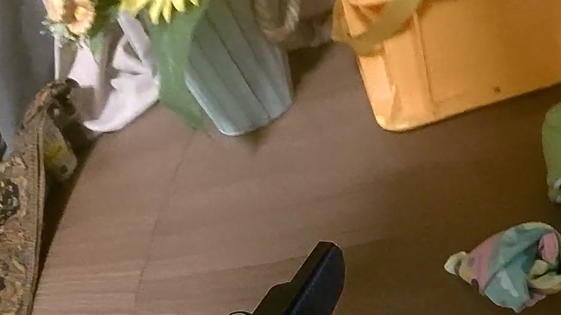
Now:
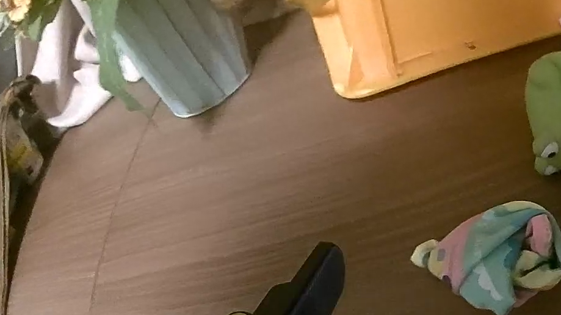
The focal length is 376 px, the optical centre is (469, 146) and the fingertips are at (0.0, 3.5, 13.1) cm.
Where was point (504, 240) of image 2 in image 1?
[522, 251]
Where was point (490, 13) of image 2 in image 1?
[514, 60]
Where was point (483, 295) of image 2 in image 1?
[503, 293]
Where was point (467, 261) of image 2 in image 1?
[492, 267]
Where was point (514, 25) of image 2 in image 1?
[535, 72]
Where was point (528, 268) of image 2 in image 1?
[540, 273]
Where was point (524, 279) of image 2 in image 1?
[536, 282]
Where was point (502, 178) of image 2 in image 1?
[520, 204]
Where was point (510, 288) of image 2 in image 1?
[525, 288]
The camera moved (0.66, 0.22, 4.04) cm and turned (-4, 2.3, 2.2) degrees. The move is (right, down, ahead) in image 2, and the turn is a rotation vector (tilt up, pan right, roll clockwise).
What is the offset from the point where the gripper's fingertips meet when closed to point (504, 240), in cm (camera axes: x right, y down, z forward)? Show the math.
In image 1: (522, 251)
Lens distortion: too large to triangulate
Depth ≈ 12.8 cm
Right of the camera = (x - centre x) · depth / focal length = (504 - 469) · 12.8 / 376 = 1.2 cm
Down from the camera = (y - centre y) · depth / focal length = (240 - 146) · 12.8 / 376 = 3.2 cm
From the fingertips = (right, down, depth) - fingertips = (1.2, 3.2, 12.8) - (0.0, 3.5, 13.1) = (1.2, -0.3, -0.3) cm
Between the fingers? yes
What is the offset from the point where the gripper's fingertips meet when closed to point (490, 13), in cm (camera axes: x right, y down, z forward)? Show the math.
In image 1: (514, 60)
Lens distortion: too large to triangulate
Depth ≈ 25.5 cm
Right of the camera ≈ 1.5 cm
Down from the camera ≈ -9.4 cm
From the fingertips = (right, down, depth) - fingertips = (1.5, -9.4, 25.5) - (0.0, 3.5, 13.1) = (1.5, -12.9, 12.4) cm
Between the fingers? no
